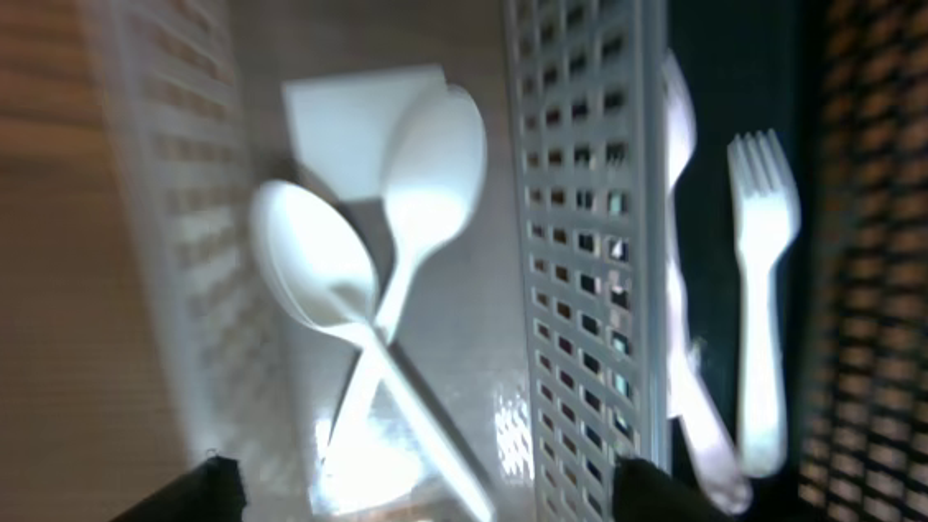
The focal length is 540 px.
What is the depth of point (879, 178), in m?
0.203
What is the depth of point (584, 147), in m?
0.165
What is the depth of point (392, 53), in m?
0.205
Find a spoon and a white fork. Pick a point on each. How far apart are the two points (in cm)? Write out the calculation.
Spoon: pixel (313, 257), depth ≈ 20.8 cm
White fork: pixel (767, 211), depth ≈ 23.0 cm
Difference in the image plane ≈ 19.3 cm
Depth difference = 23.0 − 20.8 = 2.2 cm
Straight-line distance = √(difference in the image plane² + depth difference²) = √(19.3² + 2.2²) = 19.4 cm
